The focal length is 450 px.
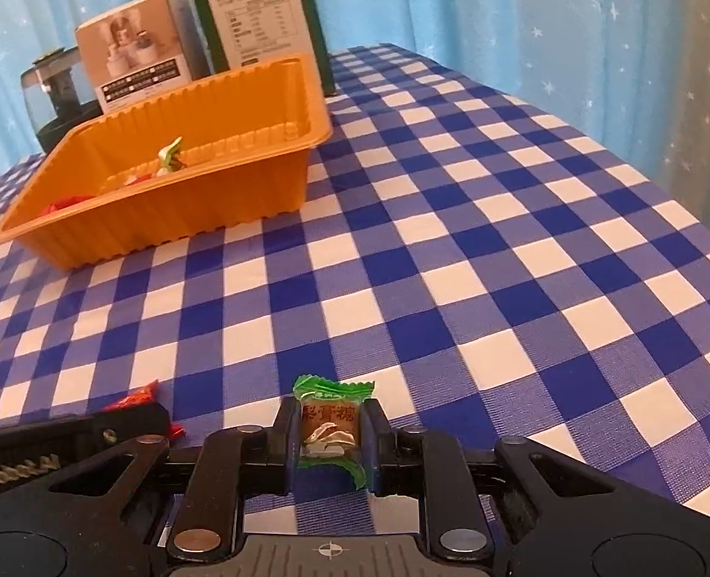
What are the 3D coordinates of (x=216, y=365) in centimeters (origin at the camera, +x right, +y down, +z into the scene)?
(-7.0, 3.9, 22.1)

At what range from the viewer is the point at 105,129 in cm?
40.5

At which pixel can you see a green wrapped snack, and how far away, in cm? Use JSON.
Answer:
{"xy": [331, 424], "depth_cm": 13.1}

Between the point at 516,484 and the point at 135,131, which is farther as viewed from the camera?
the point at 135,131

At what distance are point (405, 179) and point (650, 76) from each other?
803 millimetres

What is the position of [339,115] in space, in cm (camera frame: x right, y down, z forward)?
(-1.4, -17.2, 43.1)

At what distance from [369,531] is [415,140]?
31.2cm

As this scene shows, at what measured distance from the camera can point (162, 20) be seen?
1.471 feet

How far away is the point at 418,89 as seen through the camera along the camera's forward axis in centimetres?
44.6

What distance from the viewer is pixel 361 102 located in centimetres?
45.1

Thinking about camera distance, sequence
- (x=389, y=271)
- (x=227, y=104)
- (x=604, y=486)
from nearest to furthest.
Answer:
1. (x=604, y=486)
2. (x=389, y=271)
3. (x=227, y=104)

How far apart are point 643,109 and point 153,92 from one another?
931mm

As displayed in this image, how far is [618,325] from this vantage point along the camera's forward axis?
0.632 ft

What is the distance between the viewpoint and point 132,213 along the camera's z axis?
28.3cm

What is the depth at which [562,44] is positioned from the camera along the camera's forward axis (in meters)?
0.685

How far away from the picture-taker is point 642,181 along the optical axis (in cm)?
27.5

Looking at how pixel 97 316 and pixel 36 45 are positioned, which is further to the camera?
pixel 36 45

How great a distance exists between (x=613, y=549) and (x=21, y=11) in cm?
111.6
